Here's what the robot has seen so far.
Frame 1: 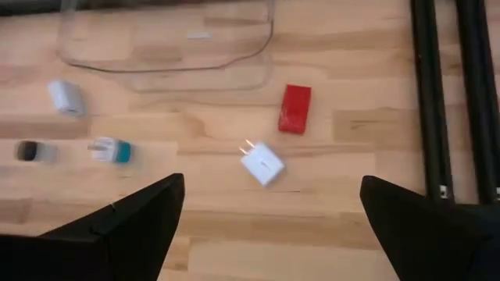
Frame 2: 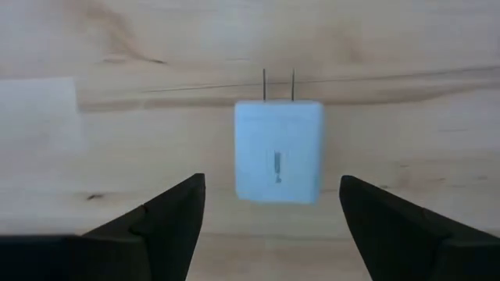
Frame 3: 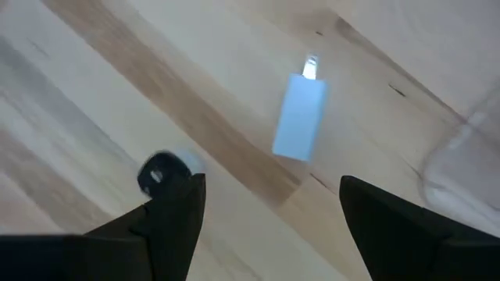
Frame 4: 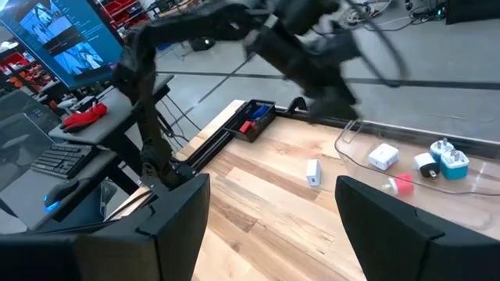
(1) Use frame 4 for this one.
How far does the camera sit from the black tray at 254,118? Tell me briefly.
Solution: The camera is separated from the black tray at 254,118 by 824 mm.
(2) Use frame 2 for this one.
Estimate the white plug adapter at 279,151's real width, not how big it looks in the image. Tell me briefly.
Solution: The true width of the white plug adapter at 279,151 is 39 mm.
